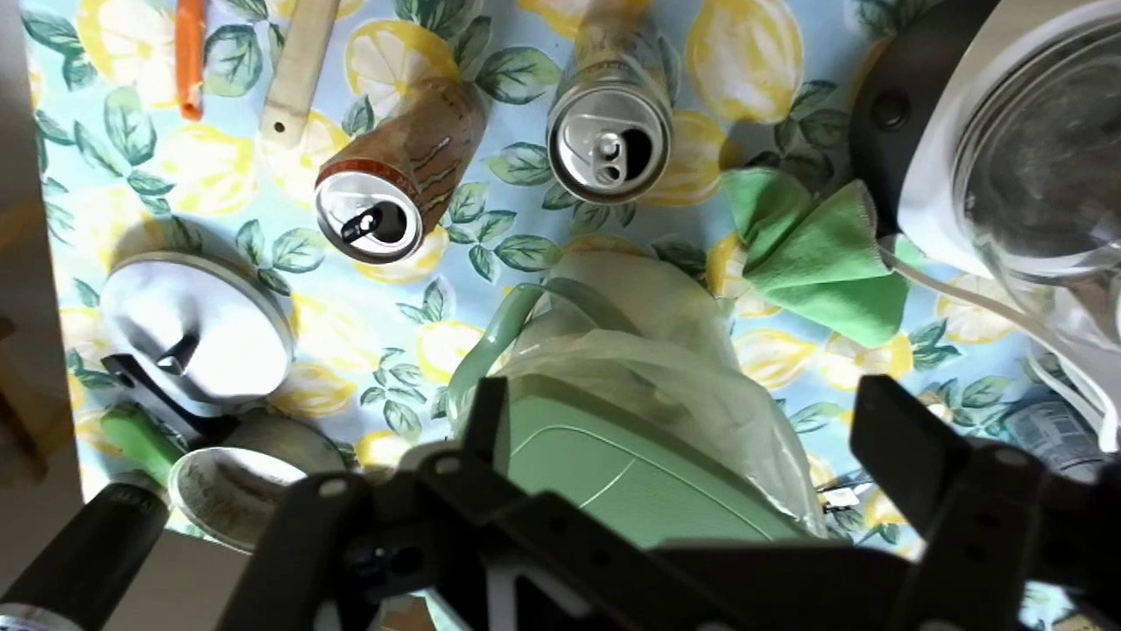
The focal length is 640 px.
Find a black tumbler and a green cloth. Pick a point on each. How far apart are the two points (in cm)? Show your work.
Black tumbler: at (87, 552), depth ≈ 61.2 cm
Green cloth: at (815, 264), depth ≈ 42.6 cm
Difference across the image ≈ 67.3 cm
Depth difference = 61.2 - 42.6 = 18.6 cm
Total distance = √(difference across the image² + depth difference²) = √(67.3² + 18.6²) = 69.8 cm
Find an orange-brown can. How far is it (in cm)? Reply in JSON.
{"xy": [386, 194], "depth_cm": 30.7}
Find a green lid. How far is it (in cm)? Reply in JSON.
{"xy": [631, 468], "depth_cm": 29.4}
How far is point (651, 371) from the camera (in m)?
0.299
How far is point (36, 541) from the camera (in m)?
1.359
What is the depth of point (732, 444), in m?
0.293
